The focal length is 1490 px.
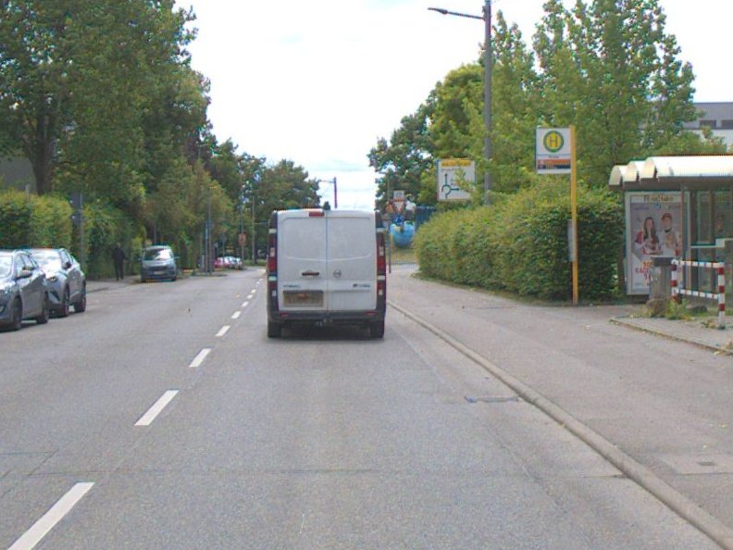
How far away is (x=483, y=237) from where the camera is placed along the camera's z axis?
42552 millimetres

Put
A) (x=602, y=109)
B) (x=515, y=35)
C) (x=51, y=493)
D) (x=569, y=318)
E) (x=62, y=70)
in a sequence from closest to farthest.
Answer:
(x=51, y=493) < (x=569, y=318) < (x=602, y=109) < (x=515, y=35) < (x=62, y=70)

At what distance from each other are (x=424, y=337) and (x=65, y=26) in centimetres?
5940

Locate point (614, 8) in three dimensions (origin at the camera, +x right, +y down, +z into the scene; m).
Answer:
(5.88, -6.01, 35.30)

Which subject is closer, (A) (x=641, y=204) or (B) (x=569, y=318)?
(B) (x=569, y=318)

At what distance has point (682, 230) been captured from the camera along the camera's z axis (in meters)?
30.7

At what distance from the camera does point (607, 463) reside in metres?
10.4

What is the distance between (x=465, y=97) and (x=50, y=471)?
55124 mm

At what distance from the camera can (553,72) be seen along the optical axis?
43944 millimetres

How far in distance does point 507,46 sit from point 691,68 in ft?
57.4

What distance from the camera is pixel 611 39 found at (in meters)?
35.3

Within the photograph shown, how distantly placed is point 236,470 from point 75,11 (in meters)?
70.2

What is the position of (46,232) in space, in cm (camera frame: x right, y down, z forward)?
(-1135, -142, 5311)

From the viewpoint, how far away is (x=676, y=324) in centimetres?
2272

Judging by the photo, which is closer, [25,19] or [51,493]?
[51,493]

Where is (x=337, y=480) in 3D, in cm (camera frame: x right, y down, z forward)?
(-19, 125, 958)

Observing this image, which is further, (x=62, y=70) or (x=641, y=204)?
(x=62, y=70)

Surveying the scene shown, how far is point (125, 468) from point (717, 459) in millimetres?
4006

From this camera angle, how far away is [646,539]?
25.4 feet

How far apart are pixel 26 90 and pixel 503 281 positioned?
44.1 meters

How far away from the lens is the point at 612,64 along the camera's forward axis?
3576cm

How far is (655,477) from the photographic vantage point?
31.1ft

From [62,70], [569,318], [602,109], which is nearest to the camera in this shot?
[569,318]
